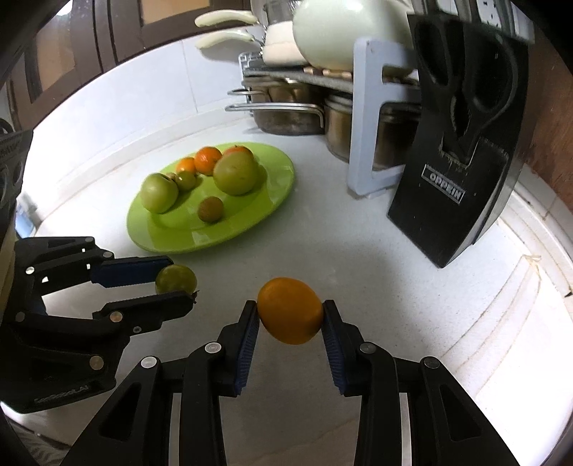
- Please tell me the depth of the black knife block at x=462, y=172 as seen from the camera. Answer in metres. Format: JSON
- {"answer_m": 0.119}
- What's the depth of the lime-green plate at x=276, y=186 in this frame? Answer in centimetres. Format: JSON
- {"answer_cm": 23.2}
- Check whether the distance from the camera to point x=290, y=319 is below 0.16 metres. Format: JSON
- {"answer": true}
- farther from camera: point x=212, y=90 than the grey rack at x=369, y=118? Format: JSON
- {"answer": true}
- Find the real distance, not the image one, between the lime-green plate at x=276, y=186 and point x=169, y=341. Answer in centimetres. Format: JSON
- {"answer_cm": 18.3}
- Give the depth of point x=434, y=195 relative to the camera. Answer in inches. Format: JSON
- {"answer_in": 5.9}
